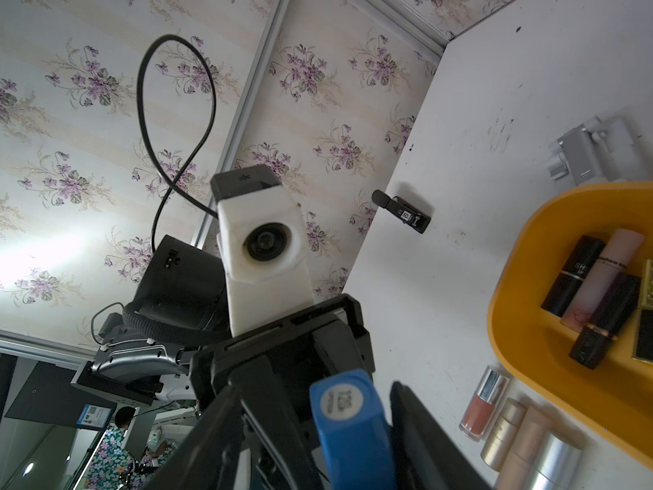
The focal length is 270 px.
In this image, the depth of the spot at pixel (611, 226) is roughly 26.2 centimeters.
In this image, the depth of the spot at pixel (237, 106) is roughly 62.2 centimeters.
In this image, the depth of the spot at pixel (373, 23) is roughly 67.5 centimeters.
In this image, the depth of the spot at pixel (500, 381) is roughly 30.1 centimeters.
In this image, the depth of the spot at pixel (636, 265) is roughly 25.0 centimeters.
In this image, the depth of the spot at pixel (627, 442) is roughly 18.0 centimeters.
